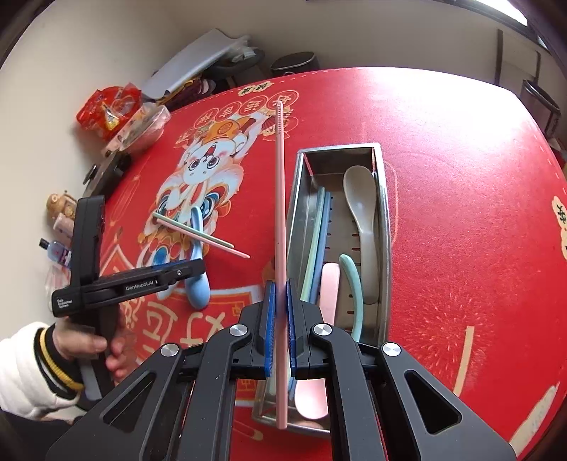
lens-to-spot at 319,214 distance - 235 mm
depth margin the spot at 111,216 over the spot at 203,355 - 407 mm
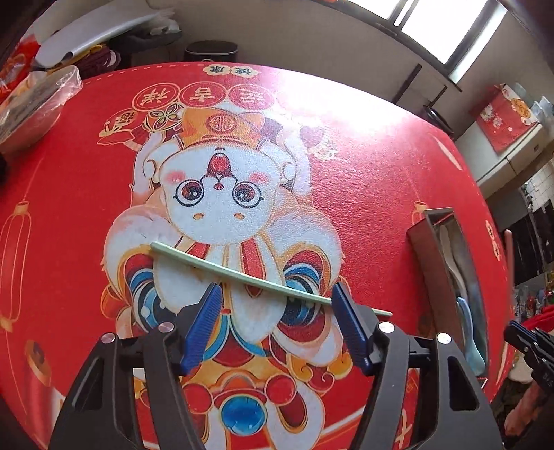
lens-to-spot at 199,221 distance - 173 mm
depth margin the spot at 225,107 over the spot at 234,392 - 123 mm
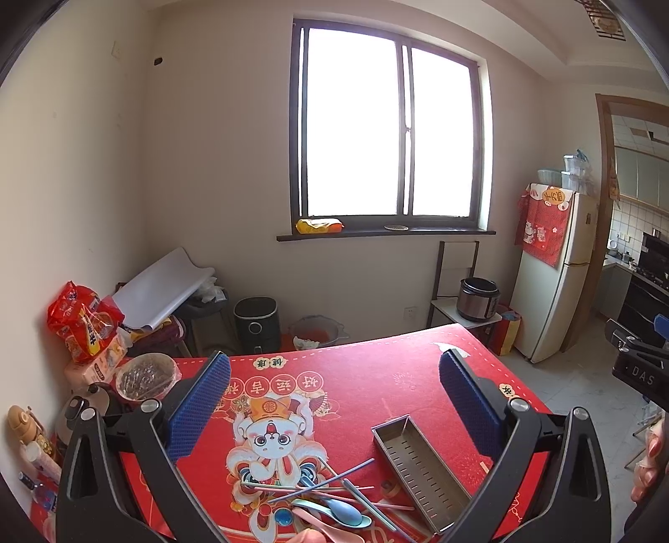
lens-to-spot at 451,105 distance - 1392 mm
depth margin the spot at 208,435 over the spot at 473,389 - 385 mm
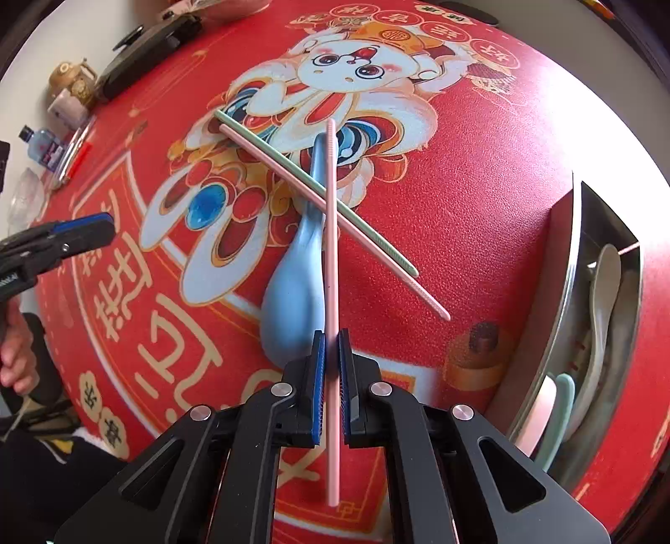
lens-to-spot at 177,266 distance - 165 mm
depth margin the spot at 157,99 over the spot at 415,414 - 167 mm
